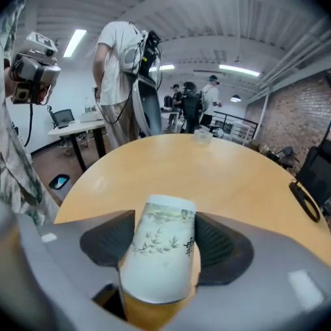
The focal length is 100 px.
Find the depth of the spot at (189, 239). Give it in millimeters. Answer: Looks like 72 millimeters.
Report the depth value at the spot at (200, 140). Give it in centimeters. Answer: Somewhere near 52.2 centimeters.
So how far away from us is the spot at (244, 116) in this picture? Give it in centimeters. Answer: Somewhere near 339.8 centimeters.
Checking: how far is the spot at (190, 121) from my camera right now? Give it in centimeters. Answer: The camera is 137.8 centimeters from the spot at (190, 121).
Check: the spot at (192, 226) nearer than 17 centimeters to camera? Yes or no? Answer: Yes.
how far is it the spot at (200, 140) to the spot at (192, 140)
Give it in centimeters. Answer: My estimate is 4.5 centimeters.
